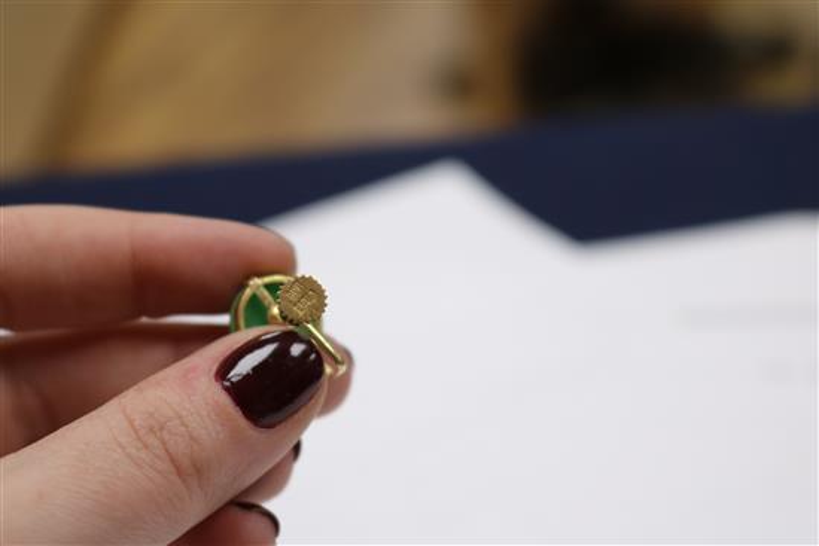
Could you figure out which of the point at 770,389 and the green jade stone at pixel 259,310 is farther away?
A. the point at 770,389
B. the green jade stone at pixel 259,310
A.
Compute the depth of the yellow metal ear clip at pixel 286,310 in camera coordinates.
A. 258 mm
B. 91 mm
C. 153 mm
C.
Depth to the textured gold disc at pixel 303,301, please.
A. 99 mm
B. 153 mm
B.
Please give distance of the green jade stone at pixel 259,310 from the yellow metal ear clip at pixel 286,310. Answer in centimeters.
1.7 cm
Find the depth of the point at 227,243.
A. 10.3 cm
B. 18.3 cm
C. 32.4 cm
B.
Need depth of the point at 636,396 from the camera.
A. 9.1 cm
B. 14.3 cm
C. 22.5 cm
C.
